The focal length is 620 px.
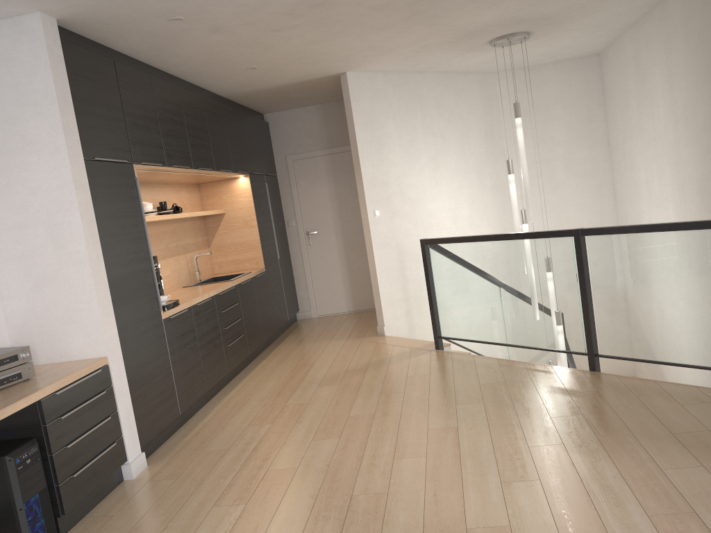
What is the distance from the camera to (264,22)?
417cm

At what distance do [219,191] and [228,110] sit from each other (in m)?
0.93

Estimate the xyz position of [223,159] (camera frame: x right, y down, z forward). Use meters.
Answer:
(-1.29, -1.04, 6.00)

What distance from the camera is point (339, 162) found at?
25.7 feet

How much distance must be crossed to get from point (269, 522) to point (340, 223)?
211 inches

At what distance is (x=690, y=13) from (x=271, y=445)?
14.6ft

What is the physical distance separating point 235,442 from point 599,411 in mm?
2250

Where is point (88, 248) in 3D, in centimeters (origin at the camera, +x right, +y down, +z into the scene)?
(-153, -10, 352)

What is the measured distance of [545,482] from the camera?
2849 mm

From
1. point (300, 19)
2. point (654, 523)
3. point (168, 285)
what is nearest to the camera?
point (654, 523)

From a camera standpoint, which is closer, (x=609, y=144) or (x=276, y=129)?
(x=609, y=144)

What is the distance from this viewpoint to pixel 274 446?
3.81m

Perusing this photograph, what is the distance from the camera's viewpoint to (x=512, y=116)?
24.6 ft

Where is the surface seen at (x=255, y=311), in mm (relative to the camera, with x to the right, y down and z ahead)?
(-1026, 468, 6341)

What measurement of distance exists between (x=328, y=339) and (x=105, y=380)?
3.35 metres

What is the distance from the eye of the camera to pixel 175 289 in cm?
590

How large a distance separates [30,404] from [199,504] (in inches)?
38.1

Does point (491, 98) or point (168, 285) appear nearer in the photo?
point (168, 285)

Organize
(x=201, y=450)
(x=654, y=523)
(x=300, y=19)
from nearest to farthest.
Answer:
(x=654, y=523)
(x=201, y=450)
(x=300, y=19)

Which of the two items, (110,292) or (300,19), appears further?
(300,19)

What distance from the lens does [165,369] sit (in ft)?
13.9

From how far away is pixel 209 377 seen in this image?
496cm

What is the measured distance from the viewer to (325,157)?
7.85 meters
